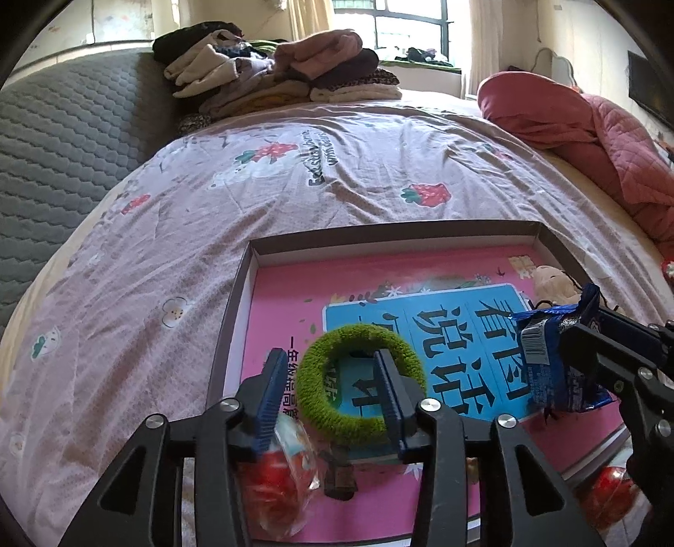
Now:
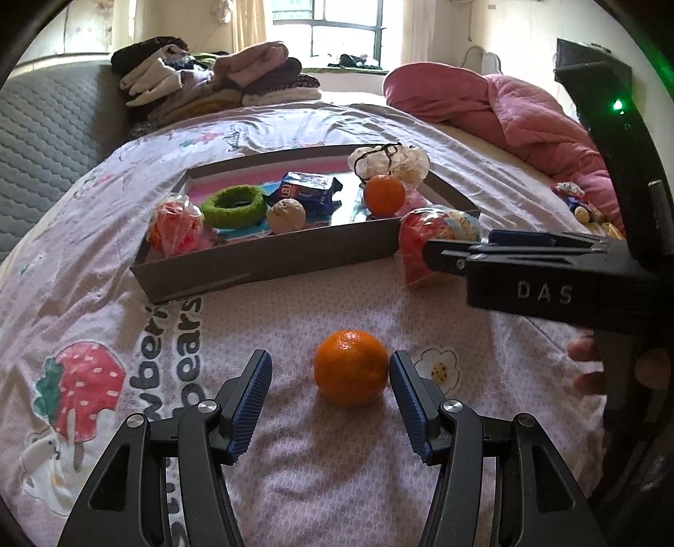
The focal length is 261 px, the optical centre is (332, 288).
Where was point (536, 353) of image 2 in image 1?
out of view
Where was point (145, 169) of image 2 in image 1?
[189, 199]
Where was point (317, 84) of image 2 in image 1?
[396, 81]
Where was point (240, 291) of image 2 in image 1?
out of view
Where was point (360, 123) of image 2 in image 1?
[474, 150]
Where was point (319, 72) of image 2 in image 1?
[388, 65]
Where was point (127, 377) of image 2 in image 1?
out of view
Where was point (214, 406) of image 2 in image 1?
on the gripper
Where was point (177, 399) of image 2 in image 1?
out of view
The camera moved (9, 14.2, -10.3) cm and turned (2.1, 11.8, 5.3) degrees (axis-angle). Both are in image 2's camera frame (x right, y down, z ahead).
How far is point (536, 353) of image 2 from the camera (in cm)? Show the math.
In image 1: out of view, so can't triangulate
Estimated depth ≈ 13.9 cm
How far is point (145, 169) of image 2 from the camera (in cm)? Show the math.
In image 1: (189, 199)
Lens distortion: too large to triangulate
Estimated depth ≈ 38.4 cm
